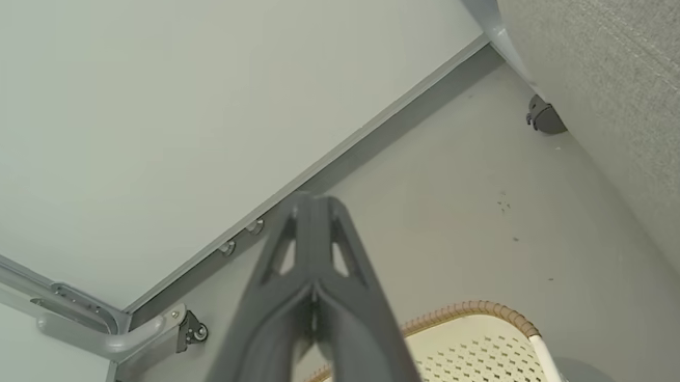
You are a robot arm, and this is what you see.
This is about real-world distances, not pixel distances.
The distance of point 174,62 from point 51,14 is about 7.3 in.
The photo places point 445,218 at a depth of 29.6 in.
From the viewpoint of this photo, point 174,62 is 29.8 in away.
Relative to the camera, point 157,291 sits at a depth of 42.7 in.
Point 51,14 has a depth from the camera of 26.8 in.
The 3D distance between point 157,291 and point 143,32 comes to 23.2 in.
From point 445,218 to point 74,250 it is 28.4 in.
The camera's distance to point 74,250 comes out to 38.5 in.
